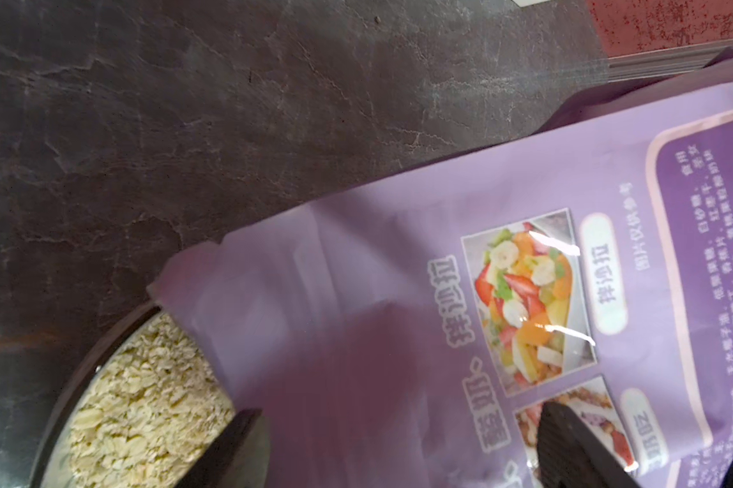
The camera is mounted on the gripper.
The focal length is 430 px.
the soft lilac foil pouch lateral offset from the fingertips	Right 80 millimeters
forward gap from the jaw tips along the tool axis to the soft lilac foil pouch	40 millimeters
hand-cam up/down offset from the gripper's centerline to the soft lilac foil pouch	Up 32 millimeters
